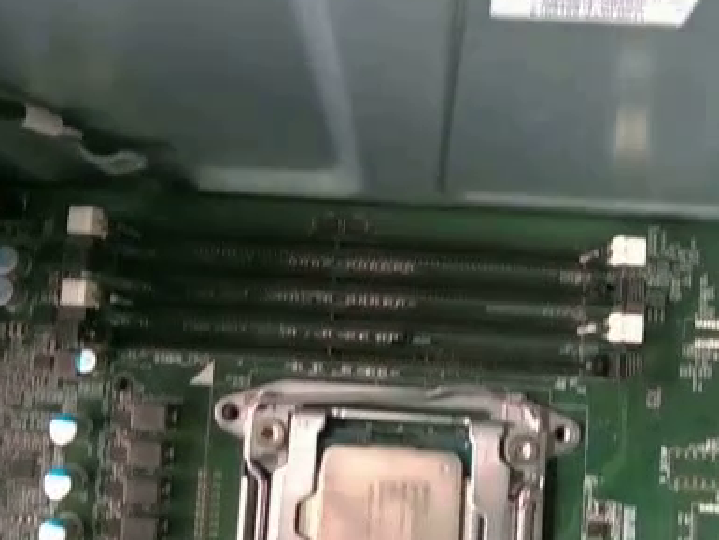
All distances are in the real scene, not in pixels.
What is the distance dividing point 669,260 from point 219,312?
0.130m

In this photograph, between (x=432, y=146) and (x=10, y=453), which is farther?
(x=10, y=453)

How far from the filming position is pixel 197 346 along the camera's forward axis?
0.214 metres

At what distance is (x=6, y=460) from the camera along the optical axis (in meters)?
0.212

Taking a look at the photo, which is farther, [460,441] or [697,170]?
[460,441]

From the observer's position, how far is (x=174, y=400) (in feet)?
0.696

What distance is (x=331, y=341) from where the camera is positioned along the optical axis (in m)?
0.211

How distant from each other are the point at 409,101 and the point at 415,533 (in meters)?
0.112

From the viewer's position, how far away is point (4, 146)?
19.9cm

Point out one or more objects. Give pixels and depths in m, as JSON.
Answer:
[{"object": "cpu cover", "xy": [271, 501], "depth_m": 0.200}]

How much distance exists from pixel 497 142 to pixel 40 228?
137mm

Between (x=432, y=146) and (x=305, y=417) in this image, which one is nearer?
(x=432, y=146)

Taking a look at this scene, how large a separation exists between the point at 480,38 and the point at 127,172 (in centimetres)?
12.3

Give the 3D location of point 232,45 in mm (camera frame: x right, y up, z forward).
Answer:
(-23, 41, 141)

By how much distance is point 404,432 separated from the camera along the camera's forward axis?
20.4 centimetres

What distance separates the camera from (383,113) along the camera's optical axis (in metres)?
0.161

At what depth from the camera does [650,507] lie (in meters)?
0.197

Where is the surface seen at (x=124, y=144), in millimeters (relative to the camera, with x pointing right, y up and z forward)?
(-60, 32, 198)
